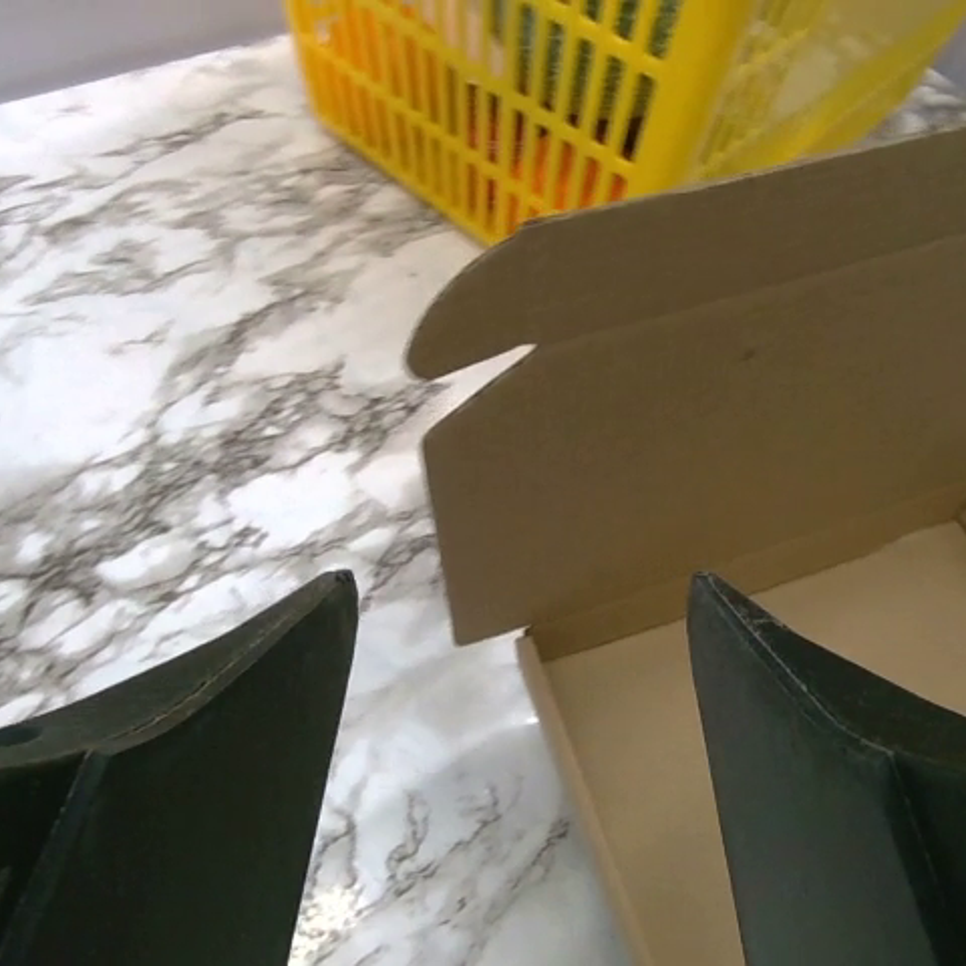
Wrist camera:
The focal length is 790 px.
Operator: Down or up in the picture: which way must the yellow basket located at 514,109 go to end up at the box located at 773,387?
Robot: down
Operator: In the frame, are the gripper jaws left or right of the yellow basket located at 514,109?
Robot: right
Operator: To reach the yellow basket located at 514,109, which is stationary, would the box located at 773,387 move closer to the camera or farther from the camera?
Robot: farther
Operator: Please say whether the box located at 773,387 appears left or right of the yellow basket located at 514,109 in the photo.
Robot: right
